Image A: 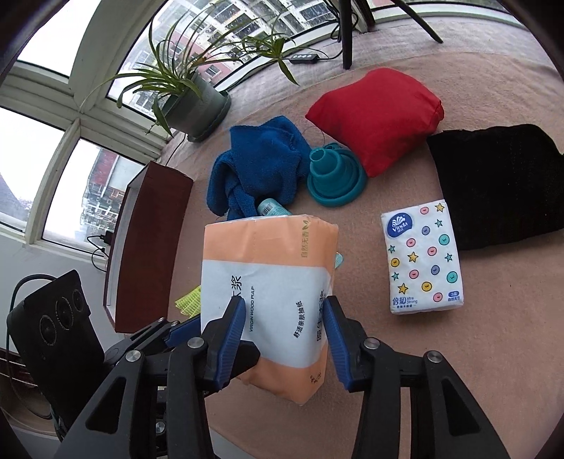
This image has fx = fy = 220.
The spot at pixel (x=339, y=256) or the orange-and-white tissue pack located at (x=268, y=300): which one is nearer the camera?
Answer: The orange-and-white tissue pack located at (x=268, y=300)
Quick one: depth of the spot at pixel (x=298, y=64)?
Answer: 31.6 cm
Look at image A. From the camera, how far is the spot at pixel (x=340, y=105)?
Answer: 16.5 cm
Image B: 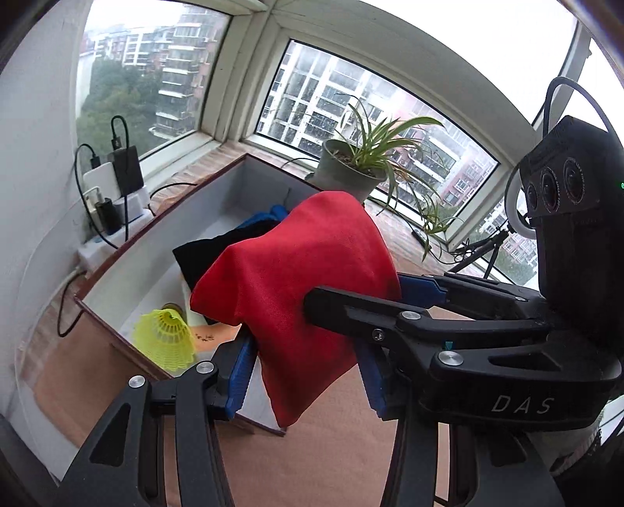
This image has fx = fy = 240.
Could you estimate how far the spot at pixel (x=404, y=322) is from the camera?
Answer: 7.4 cm
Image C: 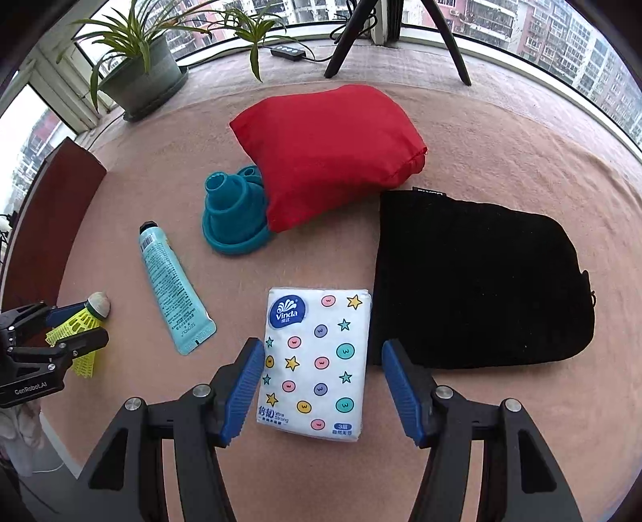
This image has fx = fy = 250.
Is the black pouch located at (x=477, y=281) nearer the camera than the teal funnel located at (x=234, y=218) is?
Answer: Yep
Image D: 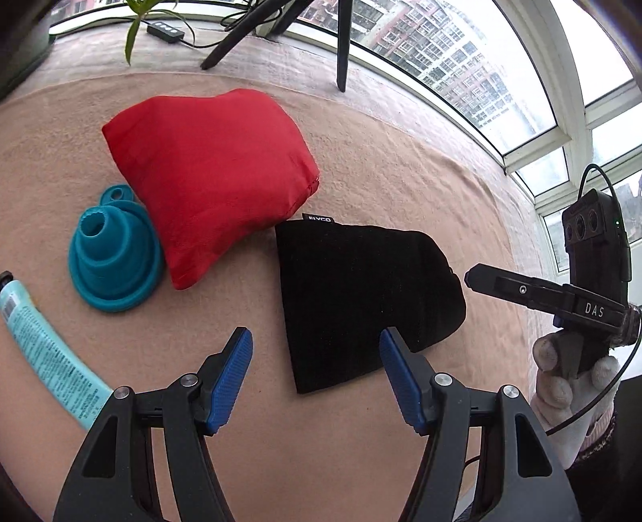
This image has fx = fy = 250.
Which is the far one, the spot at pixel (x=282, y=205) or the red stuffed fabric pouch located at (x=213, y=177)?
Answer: The spot at pixel (x=282, y=205)
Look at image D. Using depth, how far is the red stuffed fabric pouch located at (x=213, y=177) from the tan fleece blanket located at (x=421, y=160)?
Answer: 29.1 cm
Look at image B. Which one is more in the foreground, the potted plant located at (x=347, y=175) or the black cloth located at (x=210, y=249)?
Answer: The black cloth
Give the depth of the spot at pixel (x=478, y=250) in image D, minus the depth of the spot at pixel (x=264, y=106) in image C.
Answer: 17.3 cm
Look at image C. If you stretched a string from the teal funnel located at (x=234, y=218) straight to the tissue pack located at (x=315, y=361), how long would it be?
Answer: 10.1 cm
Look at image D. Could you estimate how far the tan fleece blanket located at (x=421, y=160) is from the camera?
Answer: 29.4 cm
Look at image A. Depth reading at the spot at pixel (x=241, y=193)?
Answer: 22.2 cm
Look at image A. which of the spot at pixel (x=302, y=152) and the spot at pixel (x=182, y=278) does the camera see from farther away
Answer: The spot at pixel (x=182, y=278)
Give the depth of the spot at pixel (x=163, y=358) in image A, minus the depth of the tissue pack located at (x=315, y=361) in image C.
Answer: -4.2 cm
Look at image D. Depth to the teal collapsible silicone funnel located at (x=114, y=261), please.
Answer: 8.6 cm
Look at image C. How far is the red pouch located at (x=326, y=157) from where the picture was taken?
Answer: 12.6 cm
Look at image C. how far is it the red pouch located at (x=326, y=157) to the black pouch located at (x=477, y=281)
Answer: 10.8 cm
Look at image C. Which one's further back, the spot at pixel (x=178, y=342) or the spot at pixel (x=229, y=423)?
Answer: The spot at pixel (x=178, y=342)
